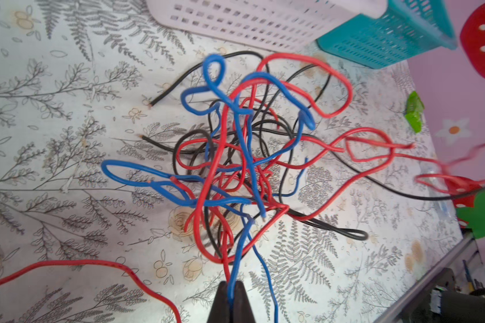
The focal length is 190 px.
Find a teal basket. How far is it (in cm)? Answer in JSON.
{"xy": [412, 29], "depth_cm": 26.8}
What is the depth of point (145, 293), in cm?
14.8
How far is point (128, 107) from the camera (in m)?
0.166
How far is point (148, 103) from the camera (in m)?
0.174
